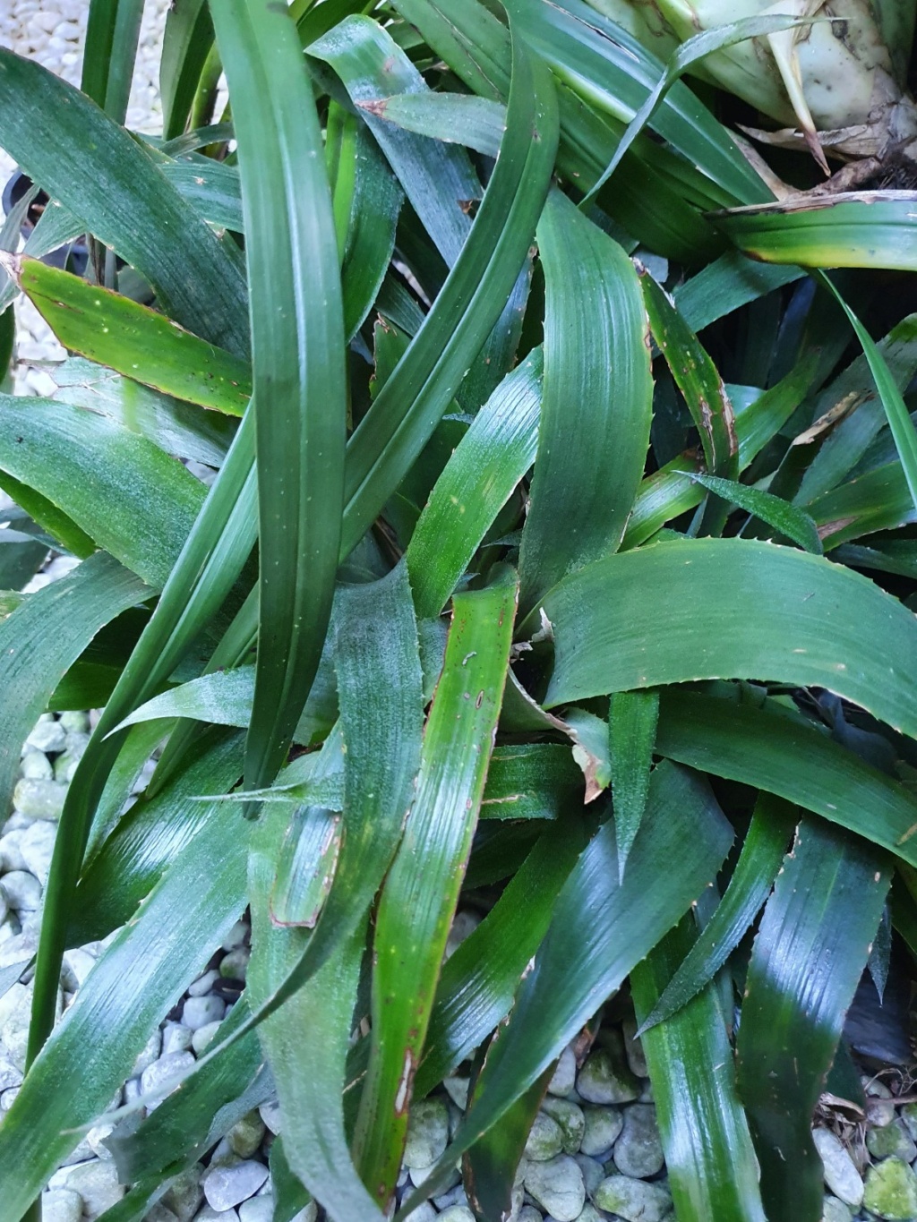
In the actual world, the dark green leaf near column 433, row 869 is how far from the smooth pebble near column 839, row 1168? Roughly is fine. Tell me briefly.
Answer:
Somewhere around 26 centimeters.
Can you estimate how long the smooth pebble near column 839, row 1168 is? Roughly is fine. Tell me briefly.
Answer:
Around 4 centimeters long.
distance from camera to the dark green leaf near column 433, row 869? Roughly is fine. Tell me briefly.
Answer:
Estimated at 35 centimeters.
